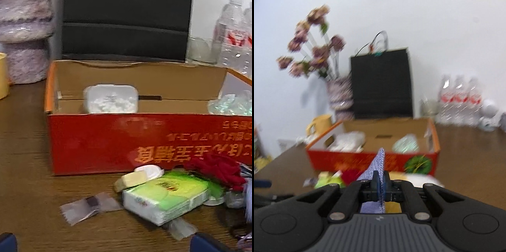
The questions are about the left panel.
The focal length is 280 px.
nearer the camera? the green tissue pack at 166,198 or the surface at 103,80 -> green tissue pack at 166,198
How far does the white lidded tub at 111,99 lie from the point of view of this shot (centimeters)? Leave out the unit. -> 35.6
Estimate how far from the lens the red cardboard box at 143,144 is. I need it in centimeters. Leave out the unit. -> 28.4
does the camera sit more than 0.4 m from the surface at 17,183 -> No.
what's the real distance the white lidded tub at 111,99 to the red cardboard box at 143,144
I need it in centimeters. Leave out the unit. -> 9.6
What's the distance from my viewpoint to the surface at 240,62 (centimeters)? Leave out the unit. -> 66.4
